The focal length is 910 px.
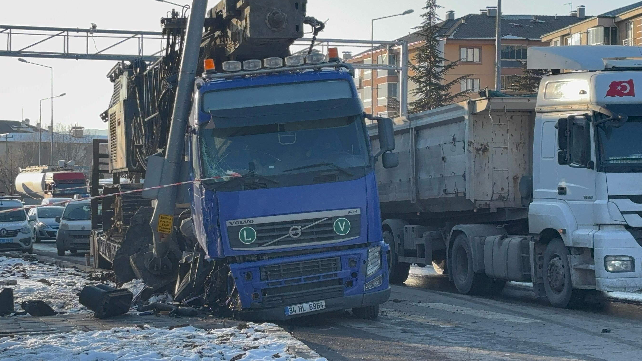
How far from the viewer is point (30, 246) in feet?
93.7

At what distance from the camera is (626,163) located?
11756 millimetres

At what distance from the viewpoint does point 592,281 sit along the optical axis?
39.4 ft

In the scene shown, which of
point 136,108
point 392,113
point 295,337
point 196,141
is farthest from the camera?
point 392,113

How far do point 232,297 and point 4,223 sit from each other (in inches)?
753

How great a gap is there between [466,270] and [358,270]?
15.3 feet

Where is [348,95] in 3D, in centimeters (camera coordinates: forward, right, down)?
(1143, 35, -107)

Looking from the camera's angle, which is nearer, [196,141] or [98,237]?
[196,141]

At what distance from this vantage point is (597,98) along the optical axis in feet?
39.5

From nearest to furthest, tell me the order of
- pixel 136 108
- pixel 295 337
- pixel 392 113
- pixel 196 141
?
pixel 295 337, pixel 196 141, pixel 136 108, pixel 392 113

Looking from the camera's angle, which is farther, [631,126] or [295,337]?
[631,126]

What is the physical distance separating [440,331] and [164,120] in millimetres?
6770

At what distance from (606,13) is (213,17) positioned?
58231 mm

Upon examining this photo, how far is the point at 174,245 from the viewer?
1339cm

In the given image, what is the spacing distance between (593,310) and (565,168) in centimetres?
203

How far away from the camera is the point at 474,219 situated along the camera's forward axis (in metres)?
15.5

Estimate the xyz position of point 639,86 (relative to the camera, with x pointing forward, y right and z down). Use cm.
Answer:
(1206, 426, -126)

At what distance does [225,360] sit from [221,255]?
277 cm

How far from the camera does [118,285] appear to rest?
1457 centimetres

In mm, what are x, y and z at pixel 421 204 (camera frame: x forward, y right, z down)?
(16789, 1858, 441)

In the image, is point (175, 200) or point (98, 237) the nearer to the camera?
point (175, 200)

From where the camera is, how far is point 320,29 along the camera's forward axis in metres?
13.5

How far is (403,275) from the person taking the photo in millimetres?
18354
